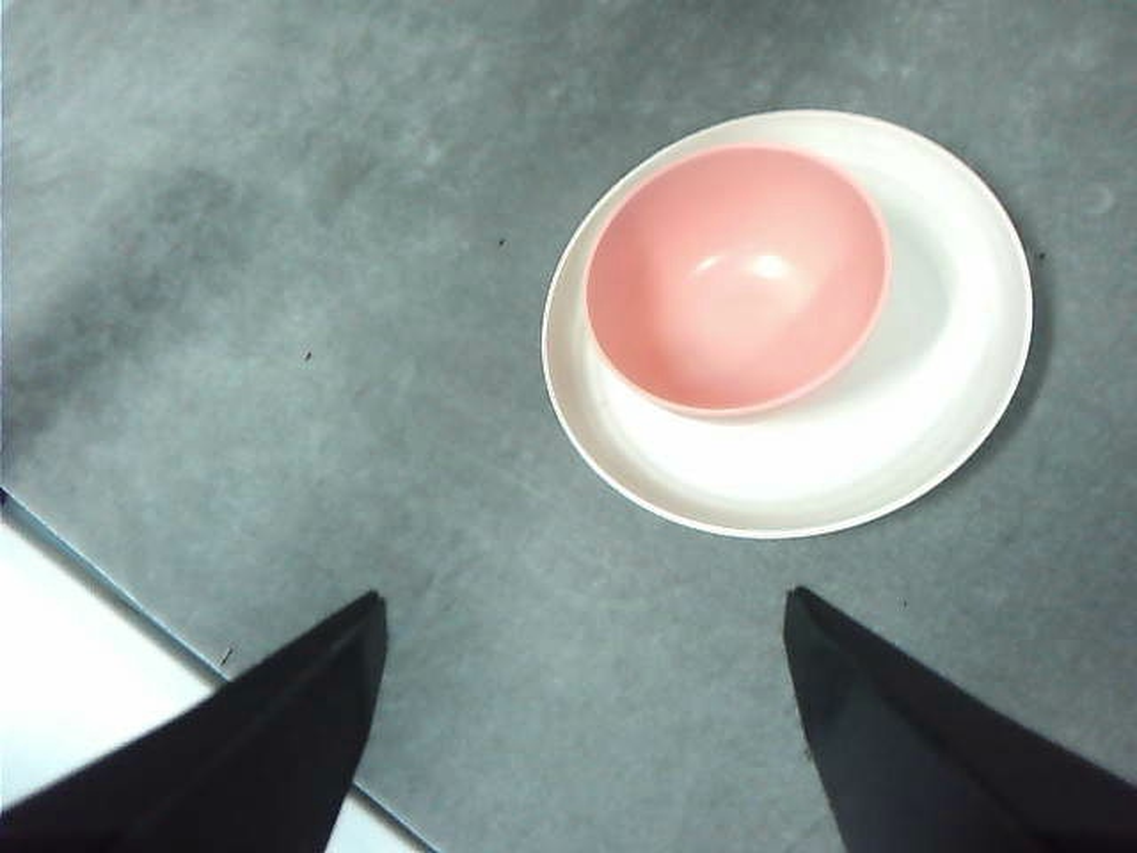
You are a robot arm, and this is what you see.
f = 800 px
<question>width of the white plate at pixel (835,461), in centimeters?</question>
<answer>20.3</answer>
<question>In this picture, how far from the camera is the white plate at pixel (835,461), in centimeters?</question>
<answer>33.2</answer>
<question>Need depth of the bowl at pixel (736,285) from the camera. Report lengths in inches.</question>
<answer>14.9</answer>
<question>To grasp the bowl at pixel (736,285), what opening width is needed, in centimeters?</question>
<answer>11.9</answer>
